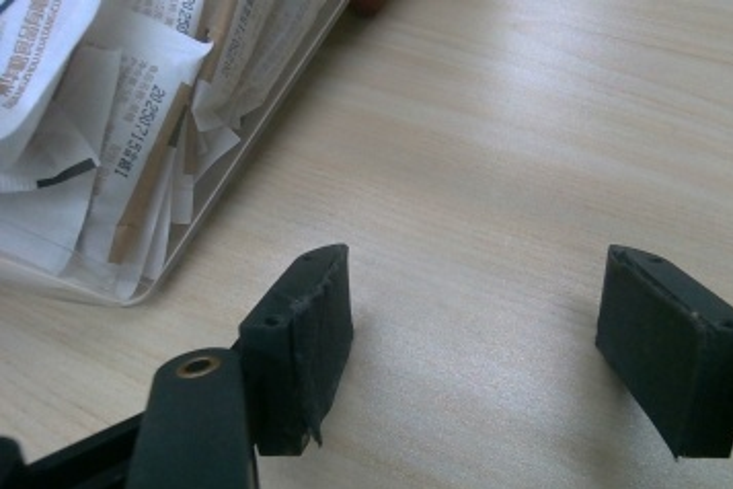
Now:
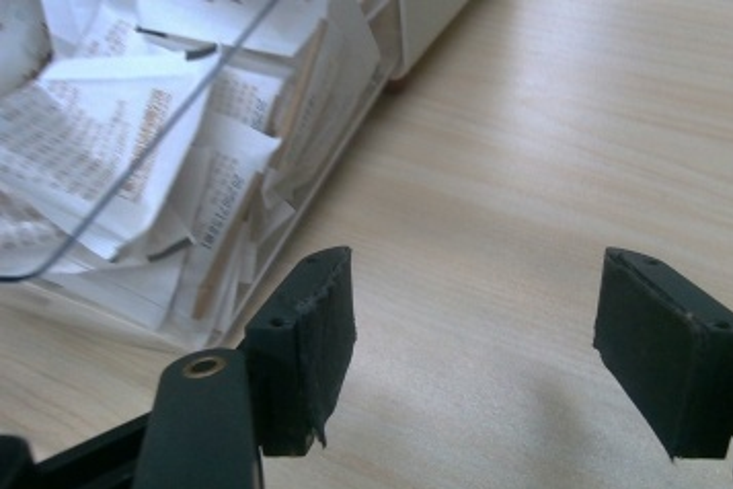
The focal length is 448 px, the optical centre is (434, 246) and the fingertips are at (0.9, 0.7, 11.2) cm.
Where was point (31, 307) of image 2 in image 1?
out of view
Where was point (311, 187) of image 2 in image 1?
[261, 115]
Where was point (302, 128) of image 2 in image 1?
[241, 32]
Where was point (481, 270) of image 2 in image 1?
[461, 210]
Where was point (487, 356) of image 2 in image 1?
[466, 307]
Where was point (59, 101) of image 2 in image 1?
out of view
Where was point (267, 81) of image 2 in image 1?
out of view
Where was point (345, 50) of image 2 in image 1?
out of view
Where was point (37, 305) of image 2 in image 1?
out of view
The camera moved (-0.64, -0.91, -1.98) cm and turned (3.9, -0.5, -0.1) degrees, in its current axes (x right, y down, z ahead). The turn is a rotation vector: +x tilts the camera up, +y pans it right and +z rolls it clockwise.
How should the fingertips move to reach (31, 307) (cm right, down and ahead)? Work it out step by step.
Same point in image 1: out of view, so can't triangulate
Estimated depth ≈ 12.0 cm
Right of the camera = (x - centre x) * depth / focal length = (31 - 434) * 12.0 / 448 = -10.8 cm
Down from the camera = (y - centre y) * depth / focal length = (307 - 246) * 12.0 / 448 = 1.6 cm
From the fingertips = (right, down, depth) - fingertips = (-10.8, 1.6, 12.0) - (0.9, 0.7, 11.2) = (-11.7, 0.9, 0.8) cm
If I closed now, would that point be between the fingertips? no
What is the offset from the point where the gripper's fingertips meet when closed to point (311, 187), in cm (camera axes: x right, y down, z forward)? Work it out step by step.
Same point in image 1: (261, 115)
Lens distortion: small
Without the rotation = (261, 115) rotated by (-3.9, 0.5, 0.1) degrees = (269, 148)
Parallax in x = 269 - 311 = -42 px
Pixels from centre = 269 - 434 = -165 px
Depth = (focal length * move right - pixels from centre * move ahead) / parallax = (448 * (-0.64) - (-165) * (-1.98)) / (-42) = (-286.72 - 326.7) / (-42) = -613.42 / (-42) = 14.6 cm
Right of the camera = (x - centre x) * depth / focal length = (311 - 434) * 14.6 / 448 = -4.0 cm
Down from the camera = (y - centre y) * depth / focal length = (187 - 246) * 14.6 / 448 = -1.9 cm
From the fingertips = (right, down, depth) - fingertips = (-4.0, -1.9, 14.6) - (0.9, 0.7, 11.2) = (-4.9, -2.6, 3.4) cm
If I closed now, would that point be between the fingertips? no
